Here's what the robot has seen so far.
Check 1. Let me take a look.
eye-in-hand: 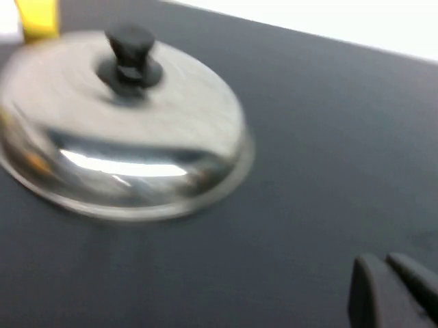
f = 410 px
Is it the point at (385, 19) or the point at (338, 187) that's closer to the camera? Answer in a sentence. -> In the comparison between the point at (385, 19) and the point at (338, 187), the closer to the camera is the point at (338, 187).
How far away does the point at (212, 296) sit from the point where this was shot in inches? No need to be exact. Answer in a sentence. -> From the lens, the point at (212, 296) is about 9 inches away.
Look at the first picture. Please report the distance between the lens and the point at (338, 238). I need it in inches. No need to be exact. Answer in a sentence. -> Looking through the camera, the point at (338, 238) is about 11 inches away.
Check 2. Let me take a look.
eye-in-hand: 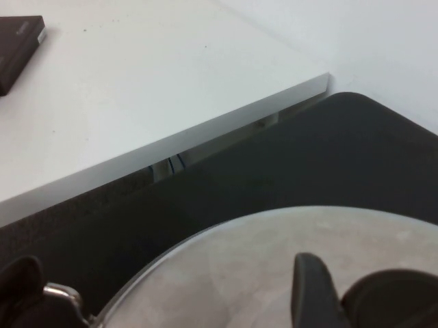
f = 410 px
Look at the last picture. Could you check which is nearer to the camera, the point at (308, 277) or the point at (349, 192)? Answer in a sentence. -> Looking at the point at (308, 277) and the point at (349, 192), what sits nearer the lens is the point at (308, 277).
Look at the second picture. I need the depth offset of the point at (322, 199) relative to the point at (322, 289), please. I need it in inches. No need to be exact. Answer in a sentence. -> From the camera, the point at (322, 199) is more distant than the point at (322, 289) by 10 inches.
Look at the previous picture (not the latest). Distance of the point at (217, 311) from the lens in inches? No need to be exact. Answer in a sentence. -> The distance between the lens and the point at (217, 311) is 9 inches.
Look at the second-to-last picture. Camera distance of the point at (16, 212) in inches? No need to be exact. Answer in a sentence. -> The point at (16, 212) lies at roughly 9 inches from the camera.
